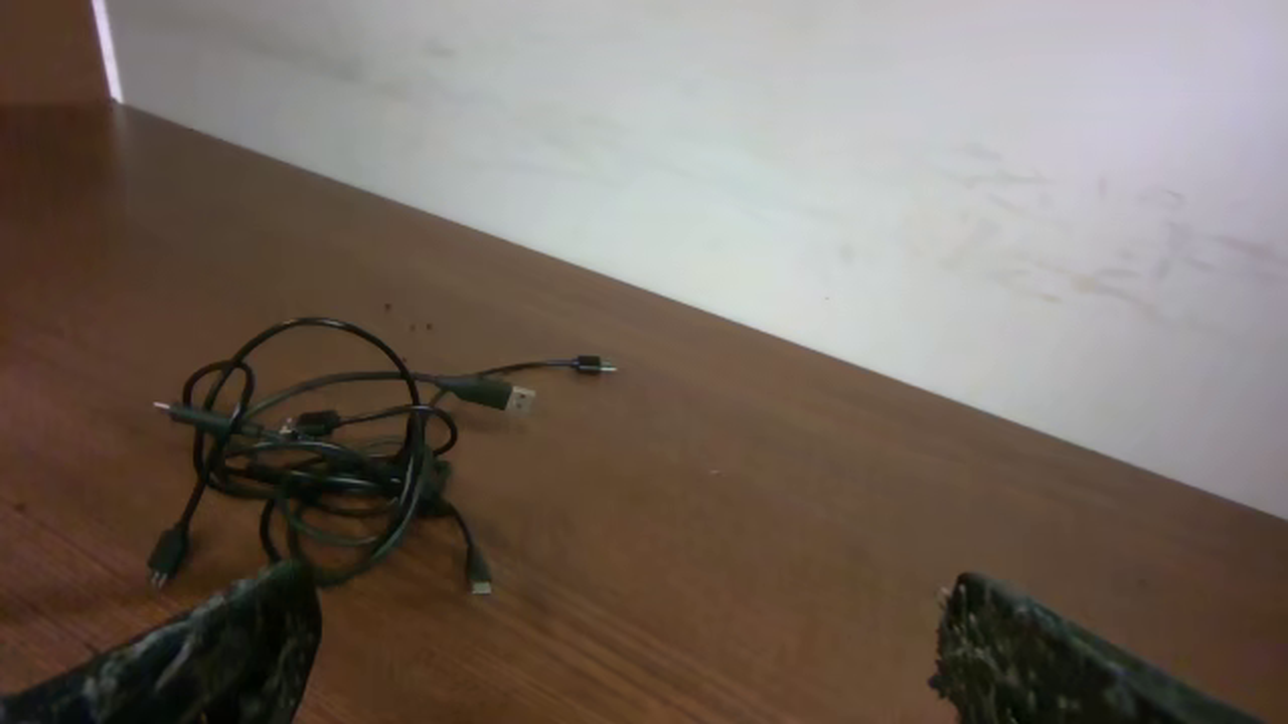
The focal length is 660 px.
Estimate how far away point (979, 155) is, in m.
0.51
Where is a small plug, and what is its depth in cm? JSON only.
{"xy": [172, 544], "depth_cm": 28.6}
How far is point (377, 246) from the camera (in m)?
0.63
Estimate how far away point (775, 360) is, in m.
0.59
